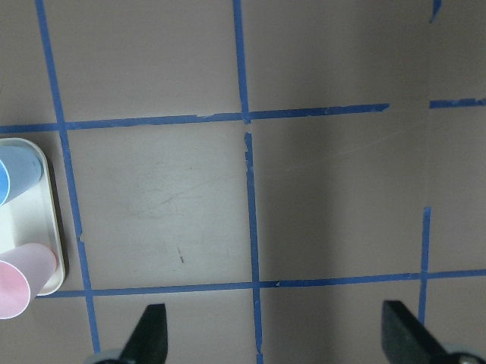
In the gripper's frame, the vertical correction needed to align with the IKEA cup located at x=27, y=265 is 70 mm down.
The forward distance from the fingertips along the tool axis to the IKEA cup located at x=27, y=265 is 258 mm.
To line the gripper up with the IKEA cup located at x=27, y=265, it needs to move 276 mm left.
